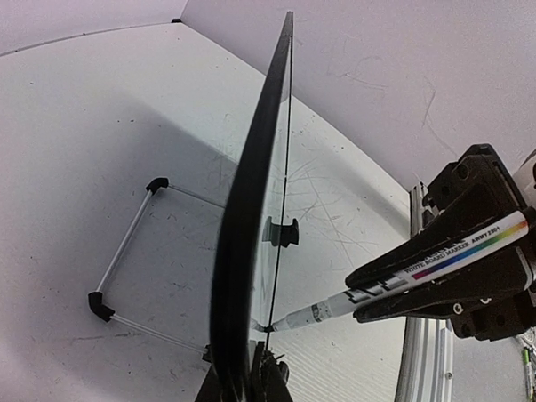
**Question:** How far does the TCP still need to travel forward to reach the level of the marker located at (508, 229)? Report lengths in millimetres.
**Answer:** Approx. 16 mm.

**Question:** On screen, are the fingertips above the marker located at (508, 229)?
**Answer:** No.

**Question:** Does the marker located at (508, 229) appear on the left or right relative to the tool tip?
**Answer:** Should be right.

